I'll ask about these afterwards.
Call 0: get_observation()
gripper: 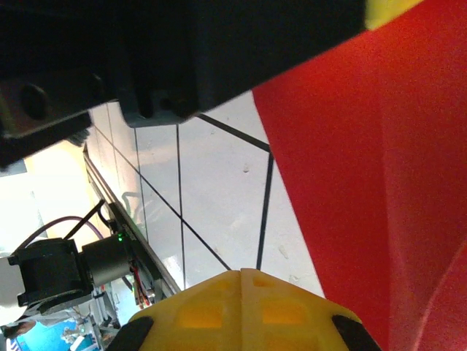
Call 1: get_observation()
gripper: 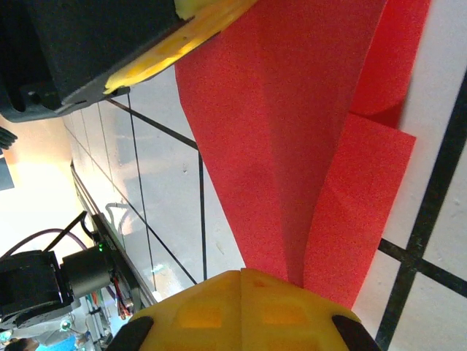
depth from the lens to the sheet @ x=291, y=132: 8.9 cm
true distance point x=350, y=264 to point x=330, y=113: 4.4 cm
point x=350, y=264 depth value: 8.4 cm
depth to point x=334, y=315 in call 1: 6.2 cm
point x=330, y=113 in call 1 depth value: 7.6 cm
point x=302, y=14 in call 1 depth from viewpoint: 7.4 cm
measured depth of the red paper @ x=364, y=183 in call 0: 10.1 cm
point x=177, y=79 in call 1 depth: 13.7 cm
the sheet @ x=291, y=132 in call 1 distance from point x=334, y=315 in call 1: 5.1 cm
